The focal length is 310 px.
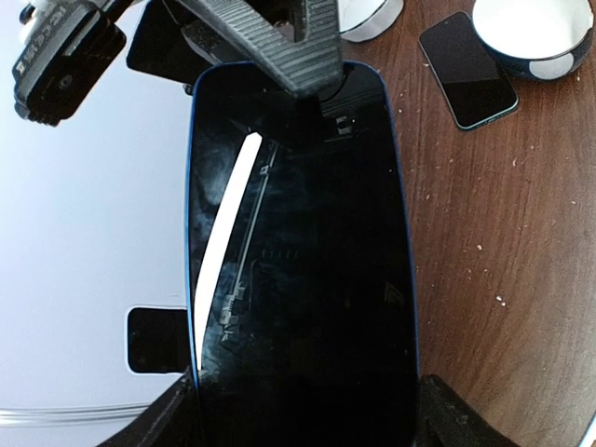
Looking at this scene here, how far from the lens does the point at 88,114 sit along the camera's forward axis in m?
0.477

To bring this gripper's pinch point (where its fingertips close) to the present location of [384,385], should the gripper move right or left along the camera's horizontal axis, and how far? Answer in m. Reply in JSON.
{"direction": "right", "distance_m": 0.023}

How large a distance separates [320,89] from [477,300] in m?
0.253

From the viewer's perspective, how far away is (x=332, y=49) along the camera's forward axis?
0.078 metres

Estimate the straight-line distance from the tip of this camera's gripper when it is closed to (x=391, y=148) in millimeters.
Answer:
84

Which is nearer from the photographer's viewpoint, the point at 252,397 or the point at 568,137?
the point at 252,397

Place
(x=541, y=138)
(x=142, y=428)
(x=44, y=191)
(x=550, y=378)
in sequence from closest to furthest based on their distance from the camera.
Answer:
(x=142, y=428) → (x=550, y=378) → (x=541, y=138) → (x=44, y=191)

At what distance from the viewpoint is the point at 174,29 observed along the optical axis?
221mm

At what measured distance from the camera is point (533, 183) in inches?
8.95

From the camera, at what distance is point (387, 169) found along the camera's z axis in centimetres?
9.3

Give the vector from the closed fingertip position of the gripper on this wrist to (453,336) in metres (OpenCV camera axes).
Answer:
(0.139, 0.046, 0.173)

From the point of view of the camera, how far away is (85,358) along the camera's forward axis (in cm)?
53.9

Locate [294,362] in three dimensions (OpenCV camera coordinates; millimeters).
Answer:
(-3, 38, 87)

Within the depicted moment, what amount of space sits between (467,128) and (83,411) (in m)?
0.901

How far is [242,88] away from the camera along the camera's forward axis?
0.087 metres

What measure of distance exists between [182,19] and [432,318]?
12.23 inches

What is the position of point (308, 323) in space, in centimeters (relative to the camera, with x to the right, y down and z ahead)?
(0.1, 2.6, 8.8)

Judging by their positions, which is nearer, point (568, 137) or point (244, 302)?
point (244, 302)

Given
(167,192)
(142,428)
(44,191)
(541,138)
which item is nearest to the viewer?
(142,428)

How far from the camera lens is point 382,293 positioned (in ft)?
0.296

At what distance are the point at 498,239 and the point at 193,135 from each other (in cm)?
26.5

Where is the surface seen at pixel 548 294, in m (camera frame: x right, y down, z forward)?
(0.205, 0.052, 0.208)

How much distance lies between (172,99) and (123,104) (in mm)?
108

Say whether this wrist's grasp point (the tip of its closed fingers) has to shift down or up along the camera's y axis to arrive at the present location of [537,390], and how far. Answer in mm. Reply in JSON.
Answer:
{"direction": "down", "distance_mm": 84}

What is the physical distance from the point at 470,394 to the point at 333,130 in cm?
27.9

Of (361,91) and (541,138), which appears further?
(541,138)

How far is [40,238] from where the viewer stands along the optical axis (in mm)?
455
